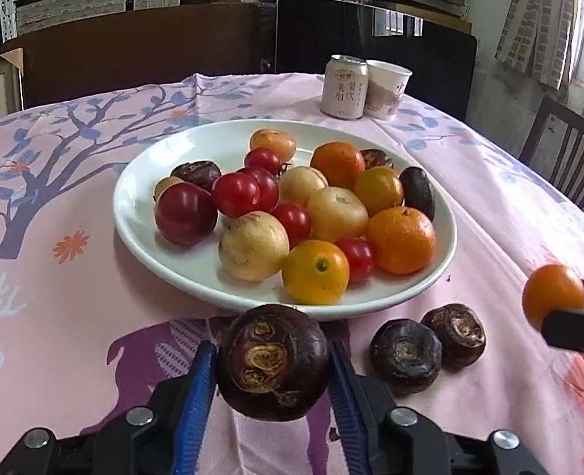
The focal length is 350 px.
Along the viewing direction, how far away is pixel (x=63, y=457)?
about 5.7 centimeters
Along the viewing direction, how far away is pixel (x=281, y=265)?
about 18.9 centimeters
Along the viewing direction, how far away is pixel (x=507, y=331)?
about 20.5 centimeters
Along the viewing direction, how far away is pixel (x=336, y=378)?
about 9.9 centimeters
